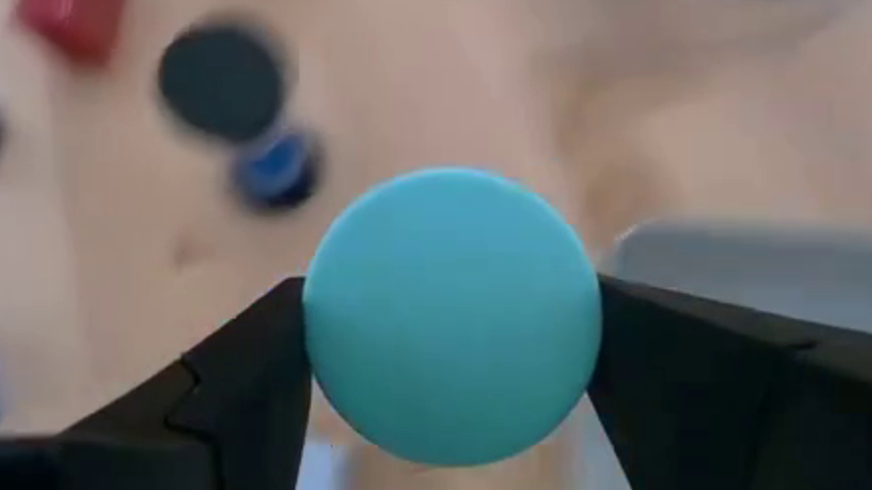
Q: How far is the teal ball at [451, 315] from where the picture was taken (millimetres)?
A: I'd say 88 mm.
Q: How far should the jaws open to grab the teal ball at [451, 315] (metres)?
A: I'd say 0.04 m.
